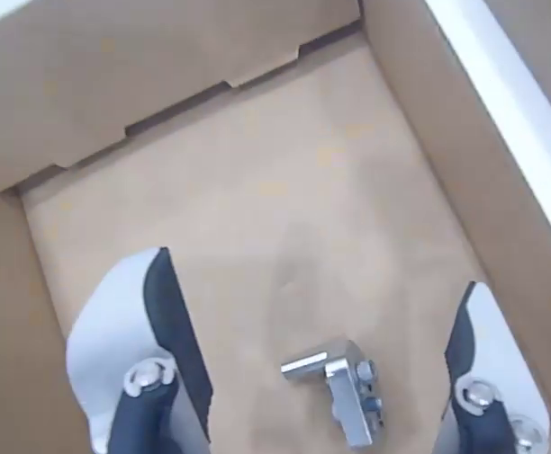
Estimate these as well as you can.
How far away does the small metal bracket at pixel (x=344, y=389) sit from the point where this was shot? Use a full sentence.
In this image, the depth of the small metal bracket at pixel (x=344, y=389) is roughly 161 mm.
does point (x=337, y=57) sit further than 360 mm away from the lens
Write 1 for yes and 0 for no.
0
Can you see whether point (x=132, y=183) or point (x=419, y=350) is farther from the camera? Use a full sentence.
Of the two, point (x=132, y=183) and point (x=419, y=350), the farther is point (x=132, y=183).
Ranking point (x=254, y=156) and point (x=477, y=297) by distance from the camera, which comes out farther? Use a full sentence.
Of the two, point (x=254, y=156) and point (x=477, y=297), the farther is point (x=254, y=156).
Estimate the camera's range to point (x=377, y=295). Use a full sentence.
Point (x=377, y=295) has a depth from the camera of 186 mm.
